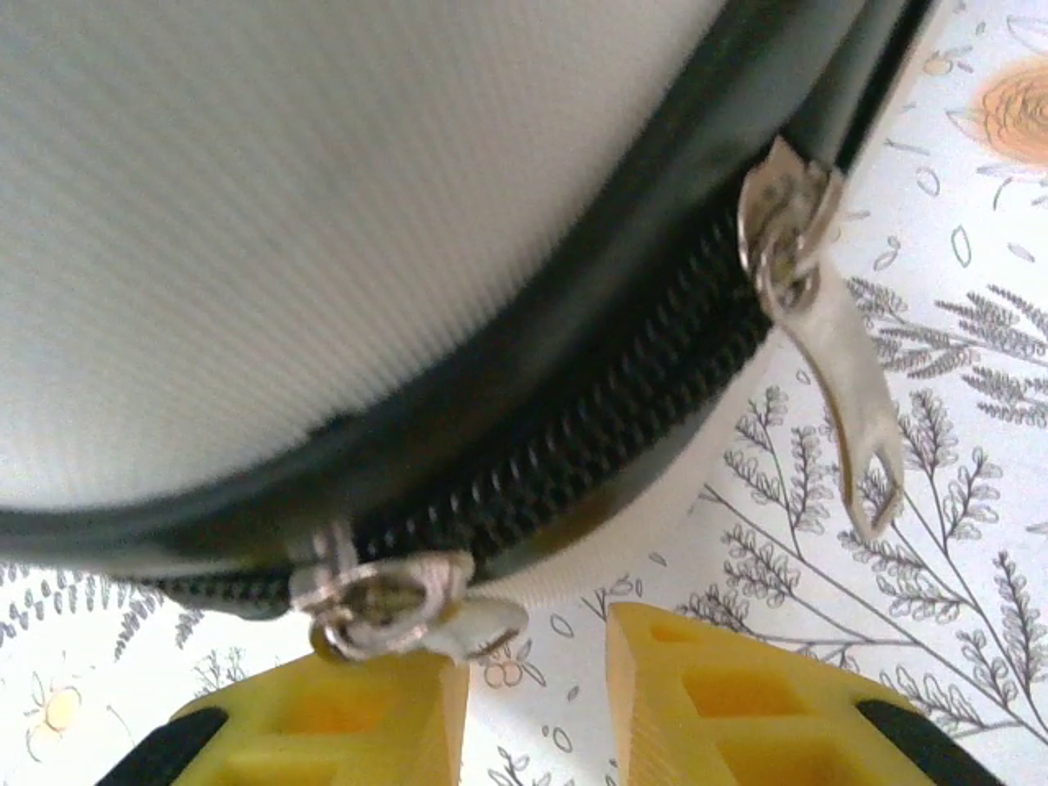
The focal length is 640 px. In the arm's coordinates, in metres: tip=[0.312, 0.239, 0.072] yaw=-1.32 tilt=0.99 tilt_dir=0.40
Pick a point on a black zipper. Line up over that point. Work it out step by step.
Black zipper: at (606, 410)
Spot straight below the gripper: (536, 636)
Offset right in the image ≈ 0.016 m
Offset up in the image ≈ 0.014 m
Image right, in the arm's axes = (cos(yaw), sin(yaw)) = (cos(-1.32), sin(-1.32)) = (0.248, -0.969)
Image up, in the arm's axes = (-sin(yaw), cos(yaw)) = (0.969, 0.248)
Move = offset right · image right + offset up · image up = 0.016 · (0.248, -0.969) + 0.014 · (0.969, 0.248) = (0.018, -0.012) m
Target = tip + move = (0.312, 0.239) + (0.018, -0.012) = (0.330, 0.227) m
Distance to move = √(0.018² + (-0.012)²) = 0.022 m
Lined up already (within 0.02 m)? 0.022 ≥ 0.02, so no
